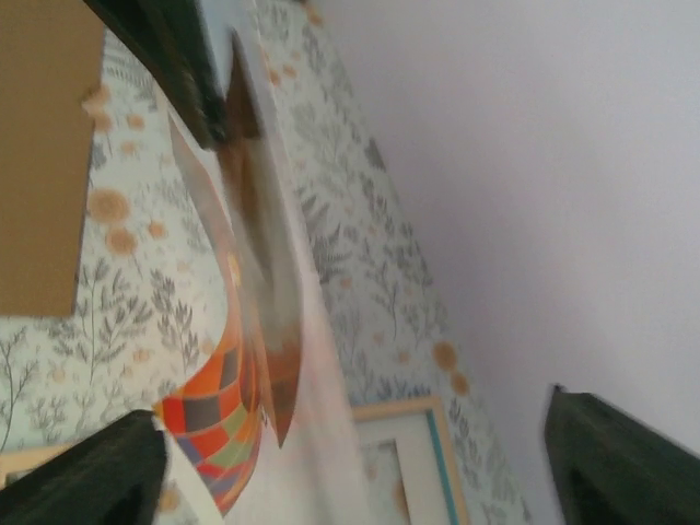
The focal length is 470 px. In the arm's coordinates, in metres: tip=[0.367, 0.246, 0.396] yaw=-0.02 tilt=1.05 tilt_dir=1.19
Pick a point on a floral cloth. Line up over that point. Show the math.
Floral cloth: pixel (3, 383)
Where the gripper would land: (121, 499)
Error right in the picture ≈ -0.108 m
Error up in the picture ≈ 0.083 m
Picture right, in the arm's axes = (cos(yaw), sin(yaw)) = (cos(-0.02), sin(-0.02)) = (1.000, -0.020)
Picture up, in the arm's axes = (-sin(yaw), cos(yaw)) = (0.020, 1.000)
Move = error right · picture right + error up · picture up = -0.108 · (1.000, -0.020) + 0.083 · (0.020, 1.000) = (-0.106, 0.085) m
Goal = tip + move = (0.367, 0.246) + (-0.106, 0.085) = (0.261, 0.331) m
Distance to move = √((-0.106)² + 0.085²) = 0.136 m
Lined up to begin with (within 0.02 m)? 0.136 ≥ 0.02, so no
